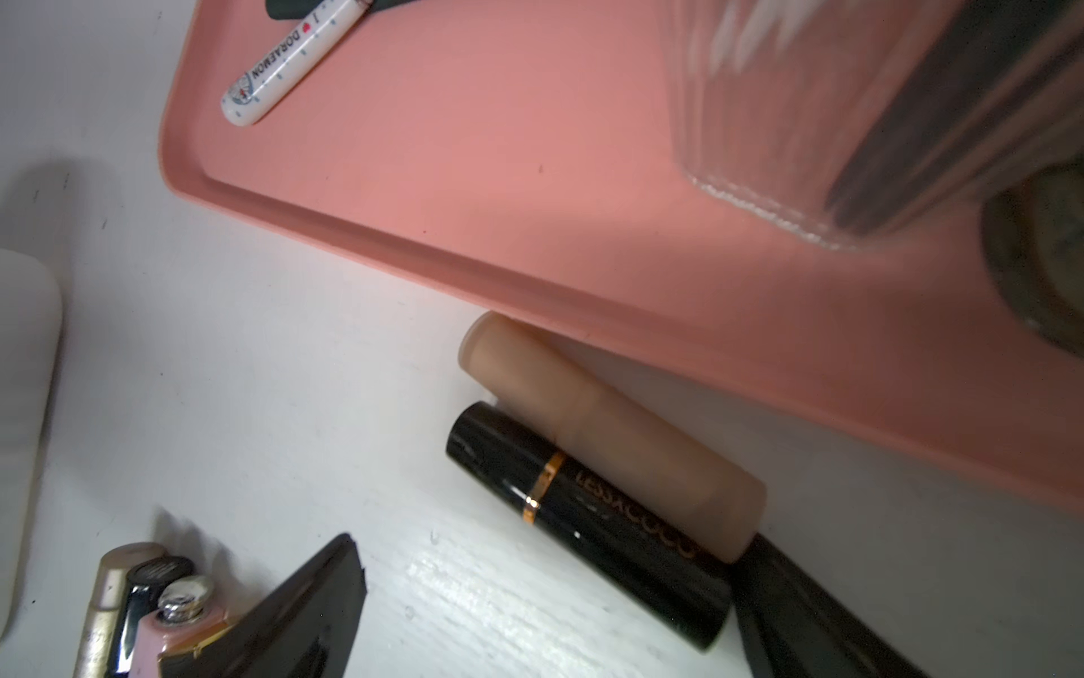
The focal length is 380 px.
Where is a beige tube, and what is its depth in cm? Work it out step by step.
Location: (664, 469)
Opposite edges: (468, 332), (756, 531)
Apparent size = √((756 - 468)² + (531 - 332)²) = 350 px
Real size ≈ 8.7 cm
Distance from the camera = focal length × real size / apparent size = 380 × 8.7 / 350 = 9.4 cm
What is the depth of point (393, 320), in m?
0.141
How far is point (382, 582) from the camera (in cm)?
13.4
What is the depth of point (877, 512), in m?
0.089
